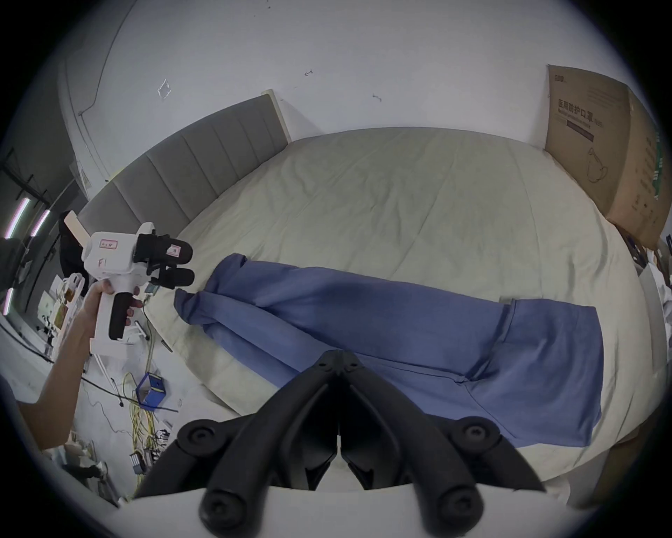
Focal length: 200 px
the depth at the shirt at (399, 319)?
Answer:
21.3cm.
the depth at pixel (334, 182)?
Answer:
49.1cm.
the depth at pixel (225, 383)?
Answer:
21.5cm.
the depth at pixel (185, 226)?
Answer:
61.6cm.
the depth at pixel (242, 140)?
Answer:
75.8cm.
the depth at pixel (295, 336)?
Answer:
21.5cm.
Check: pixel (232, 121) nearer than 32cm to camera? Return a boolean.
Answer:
False
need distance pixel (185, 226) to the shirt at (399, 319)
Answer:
79.9cm.
